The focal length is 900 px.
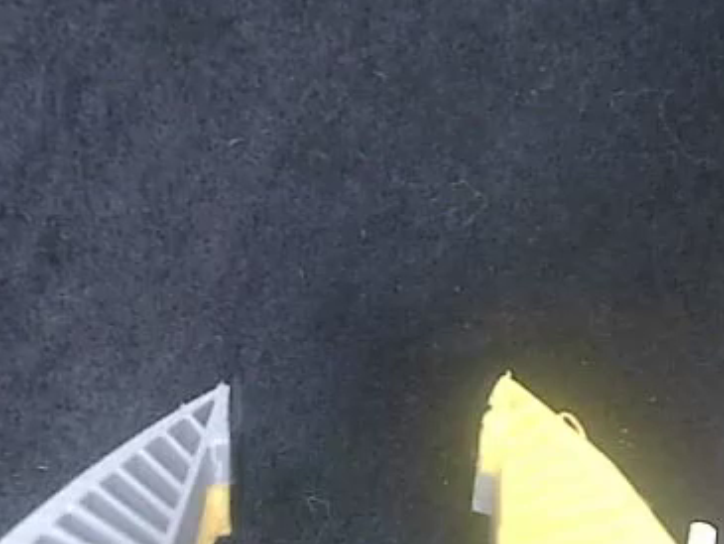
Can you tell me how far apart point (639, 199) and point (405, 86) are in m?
0.044

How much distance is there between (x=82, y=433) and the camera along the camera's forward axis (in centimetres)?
15.1

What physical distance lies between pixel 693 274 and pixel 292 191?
7.0 centimetres

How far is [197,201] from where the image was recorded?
0.146 m

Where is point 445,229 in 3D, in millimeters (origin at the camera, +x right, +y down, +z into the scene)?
(14, -7, 150)

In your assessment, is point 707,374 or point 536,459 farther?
point 707,374

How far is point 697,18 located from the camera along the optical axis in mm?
148

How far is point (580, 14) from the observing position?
0.146m

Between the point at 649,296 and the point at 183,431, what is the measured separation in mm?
83

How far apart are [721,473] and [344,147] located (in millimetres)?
89

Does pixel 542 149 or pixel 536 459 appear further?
pixel 542 149

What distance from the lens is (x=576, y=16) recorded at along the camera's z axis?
14.6cm

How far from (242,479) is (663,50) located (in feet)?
0.328

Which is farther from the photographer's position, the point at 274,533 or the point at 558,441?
the point at 274,533

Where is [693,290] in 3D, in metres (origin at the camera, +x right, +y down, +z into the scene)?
(0.057, 0.003, 0.156)

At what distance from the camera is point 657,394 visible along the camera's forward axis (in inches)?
6.27

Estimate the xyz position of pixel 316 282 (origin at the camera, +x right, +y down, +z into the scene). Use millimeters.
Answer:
(-8, 2, 150)

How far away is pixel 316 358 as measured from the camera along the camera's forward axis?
0.152 m

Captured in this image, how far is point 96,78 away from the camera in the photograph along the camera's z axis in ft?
0.463

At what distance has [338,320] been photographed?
0.151m

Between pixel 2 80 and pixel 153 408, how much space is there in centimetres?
5.8
